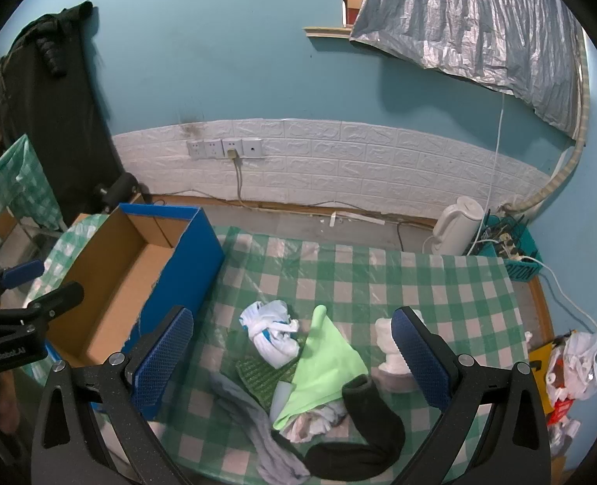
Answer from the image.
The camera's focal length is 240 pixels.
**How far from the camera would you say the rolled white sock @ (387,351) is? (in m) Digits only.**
0.27

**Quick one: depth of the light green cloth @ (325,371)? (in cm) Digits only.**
29

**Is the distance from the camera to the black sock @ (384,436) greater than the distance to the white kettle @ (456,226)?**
nope

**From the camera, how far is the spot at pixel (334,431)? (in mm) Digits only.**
235

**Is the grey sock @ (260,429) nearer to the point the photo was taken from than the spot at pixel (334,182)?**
yep

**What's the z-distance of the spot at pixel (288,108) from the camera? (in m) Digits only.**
0.72

